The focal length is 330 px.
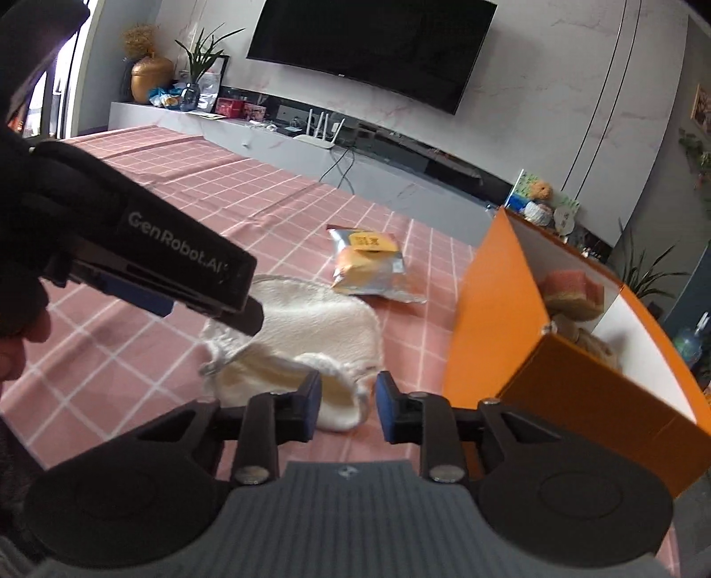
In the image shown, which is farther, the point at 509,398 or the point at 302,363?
the point at 302,363

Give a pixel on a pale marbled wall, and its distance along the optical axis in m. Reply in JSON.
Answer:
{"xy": [551, 89], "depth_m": 1.199}

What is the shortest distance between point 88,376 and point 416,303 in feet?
0.937

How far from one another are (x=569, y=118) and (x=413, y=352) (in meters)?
1.735

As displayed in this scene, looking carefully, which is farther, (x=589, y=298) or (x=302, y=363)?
(x=589, y=298)

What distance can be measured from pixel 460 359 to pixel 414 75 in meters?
1.558

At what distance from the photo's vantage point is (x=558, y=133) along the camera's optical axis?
4.251ft

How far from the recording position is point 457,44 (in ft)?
3.827

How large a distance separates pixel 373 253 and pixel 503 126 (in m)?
1.529

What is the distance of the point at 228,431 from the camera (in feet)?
0.283

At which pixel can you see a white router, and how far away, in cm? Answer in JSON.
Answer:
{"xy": [317, 138], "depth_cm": 155.2}

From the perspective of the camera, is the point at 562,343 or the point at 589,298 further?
the point at 589,298

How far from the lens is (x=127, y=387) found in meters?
0.152

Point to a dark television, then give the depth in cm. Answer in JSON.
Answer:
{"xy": [373, 48], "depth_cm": 128.5}

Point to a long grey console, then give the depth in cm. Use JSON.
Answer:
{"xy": [400, 187], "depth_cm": 144.5}

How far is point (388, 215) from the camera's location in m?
0.539

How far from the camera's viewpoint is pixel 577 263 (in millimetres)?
344

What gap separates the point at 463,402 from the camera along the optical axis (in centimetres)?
17.3

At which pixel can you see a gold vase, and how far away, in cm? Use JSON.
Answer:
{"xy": [150, 78], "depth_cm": 151.0}

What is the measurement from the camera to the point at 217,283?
103 mm

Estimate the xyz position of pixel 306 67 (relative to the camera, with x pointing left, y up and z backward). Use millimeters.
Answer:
(231, 1193, -1412)

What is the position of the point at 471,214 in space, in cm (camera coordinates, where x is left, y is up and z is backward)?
(-54.7, 38.4, -141.2)
